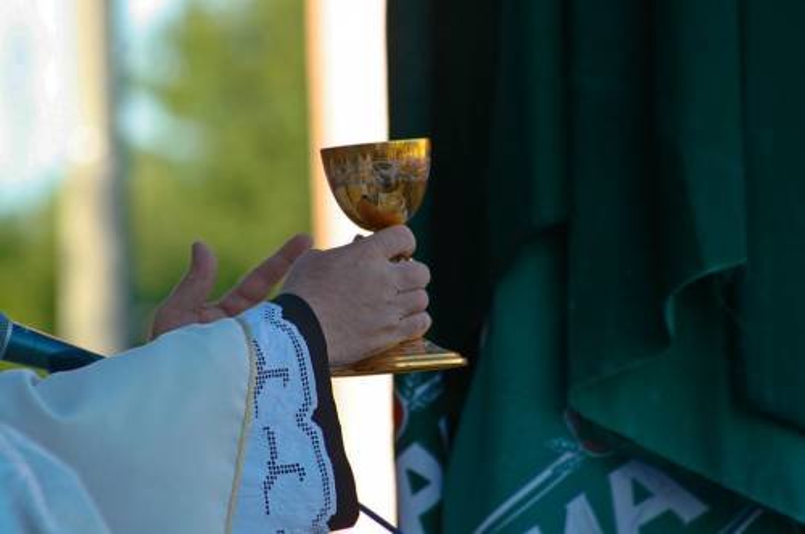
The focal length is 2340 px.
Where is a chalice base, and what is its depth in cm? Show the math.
Position in the image: (404, 361)
Edge pixels: (330, 370), (464, 357)
Apparent size = √((464 - 330)² + (370 - 357)²) = 135 px
Actual size ≈ 11.9 cm
Distance from the camera = focal length · actual size / apparent size = 2340 · 11.9 / 135 = 206.3 cm
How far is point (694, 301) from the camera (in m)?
2.359
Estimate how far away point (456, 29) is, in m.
2.535
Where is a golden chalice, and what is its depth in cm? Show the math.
Position in the image: (379, 208)
Edge pixels: (374, 143), (406, 372)
Apparent size = √((406 - 374)² + (372 - 143)²) = 231 px
Actual size ≈ 21.1 cm
Distance from the camera = focal length · actual size / apparent size = 2340 · 21.1 / 231 = 213.7 cm
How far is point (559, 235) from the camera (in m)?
2.427
